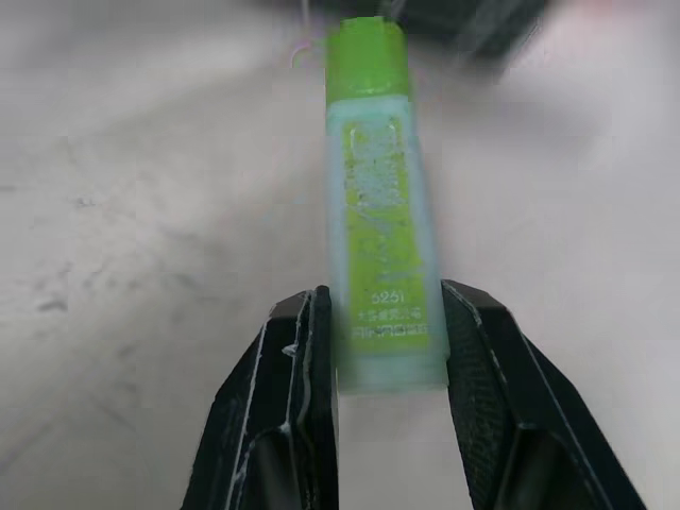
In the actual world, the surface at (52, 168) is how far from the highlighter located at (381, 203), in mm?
About 141 mm
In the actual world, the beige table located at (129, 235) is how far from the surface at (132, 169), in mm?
About 30 mm
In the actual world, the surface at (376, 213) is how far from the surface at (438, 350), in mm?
About 32 mm
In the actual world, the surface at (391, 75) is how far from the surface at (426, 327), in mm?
About 66 mm
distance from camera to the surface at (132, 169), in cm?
About 16.7 cm
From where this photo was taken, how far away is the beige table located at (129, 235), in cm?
About 15.5 cm
